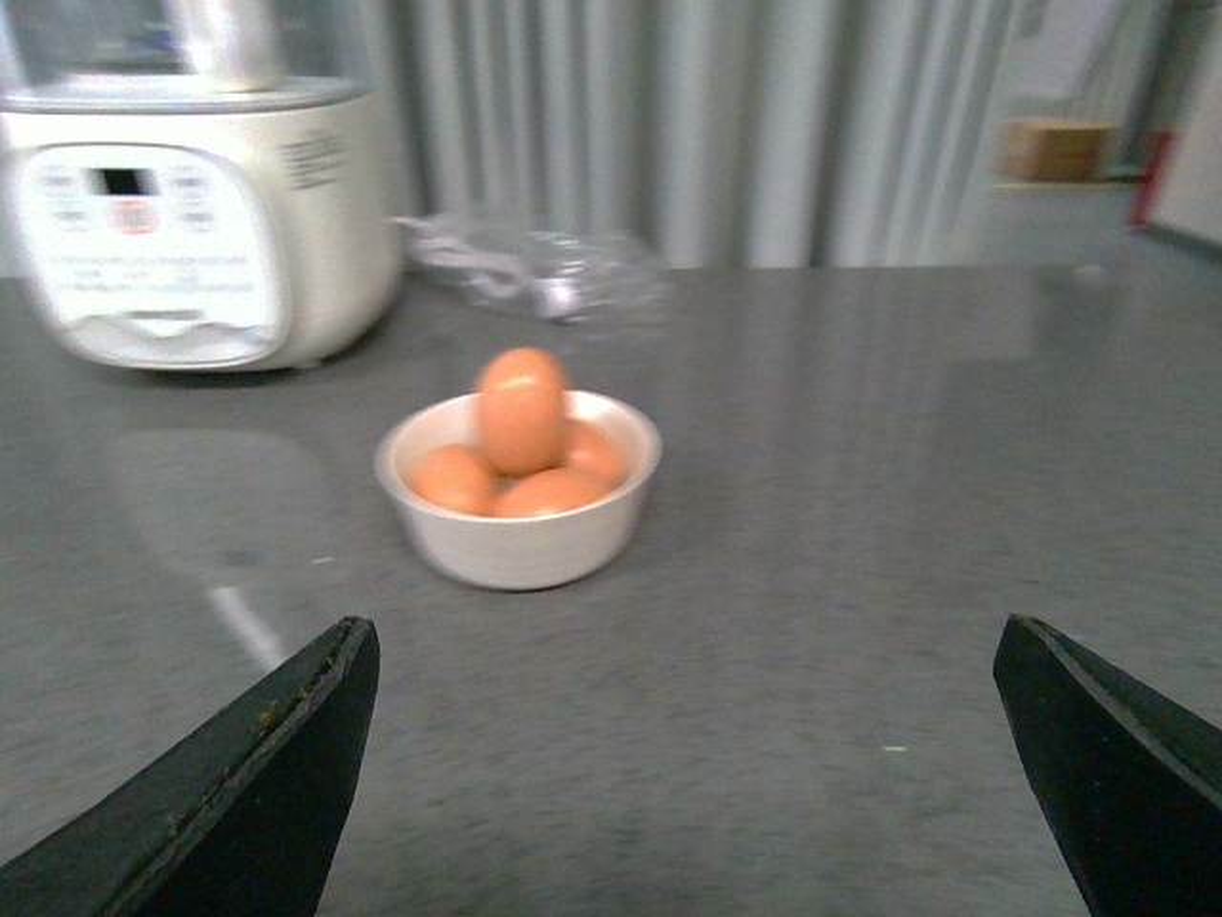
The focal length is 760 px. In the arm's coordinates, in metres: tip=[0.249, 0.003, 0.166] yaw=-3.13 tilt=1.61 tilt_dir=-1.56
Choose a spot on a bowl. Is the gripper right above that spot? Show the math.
Bowl: at (516, 545)
Where the gripper would land: below the picture
Gap right in the picture ≈ -0.047 m
Gap up in the picture ≈ 0.170 m
Picture right, in the arm's axes = (cos(yaw), sin(yaw)) = (cos(-3.13), sin(-3.13)) = (-1.000, -0.012)
Picture up, in the arm's axes = (-sin(yaw), cos(yaw)) = (0.012, -1.000)
Move = gap right * picture right + gap up * picture up = -0.047 * (-1.000, -0.012) + 0.170 * (0.012, -1.000) = (0.049, -0.169) m
Goal = tip + move = (0.249, 0.003) + (0.049, -0.169) = (0.298, -0.166) m
Length of the move = sqrt(0.049^2 + (-0.169)^2) = 0.176 m
Lined up (within 0.02 m)? 0.176 >= 0.02, so no
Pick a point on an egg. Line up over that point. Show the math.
Egg: at (522, 407)
Where the gripper would land: below the picture
Gap right in the picture ≈ -0.047 m
Gap up in the picture ≈ 0.215 m
Picture right, in the arm's axes = (cos(yaw), sin(yaw)) = (cos(-3.13), sin(-3.13)) = (-1.000, -0.012)
Picture up, in the arm's axes = (-sin(yaw), cos(yaw)) = (0.012, -1.000)
Move = gap right * picture right + gap up * picture up = -0.047 * (-1.000, -0.012) + 0.215 * (0.012, -1.000) = (0.050, -0.214) m
Goal = tip + move = (0.249, 0.003) + (0.050, -0.214) = (0.299, -0.211) m
Length of the move = sqrt(0.050^2 + (-0.214)^2) = 0.220 m
Lined up to begin with (within 0.02 m)? 0.220 >= 0.02, so no
